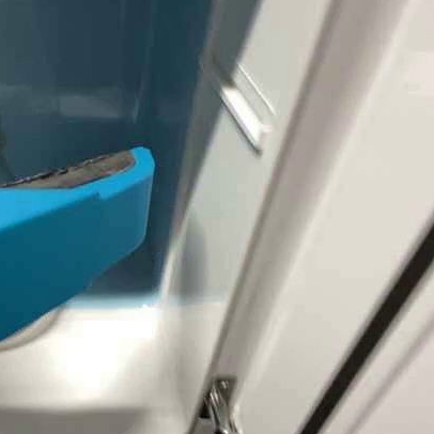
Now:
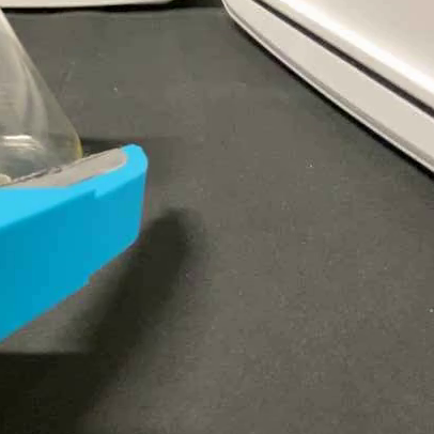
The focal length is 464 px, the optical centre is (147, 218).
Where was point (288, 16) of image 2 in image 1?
out of view
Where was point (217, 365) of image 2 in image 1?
out of view
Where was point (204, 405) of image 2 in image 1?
out of view
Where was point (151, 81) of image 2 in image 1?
out of view
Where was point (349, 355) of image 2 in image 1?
out of view
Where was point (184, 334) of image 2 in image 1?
out of view
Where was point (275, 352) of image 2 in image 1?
out of view
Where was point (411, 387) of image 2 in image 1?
out of view
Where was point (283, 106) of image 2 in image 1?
out of view
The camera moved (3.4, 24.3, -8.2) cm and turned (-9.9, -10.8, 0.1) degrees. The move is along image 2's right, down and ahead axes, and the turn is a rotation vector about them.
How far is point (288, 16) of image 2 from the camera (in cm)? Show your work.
Same point in image 1: out of view, so can't triangulate
Estimated depth ≈ 25.7 cm
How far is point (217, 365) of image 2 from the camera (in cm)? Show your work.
Same point in image 1: out of view, so can't triangulate
Estimated depth ≈ 15.6 cm
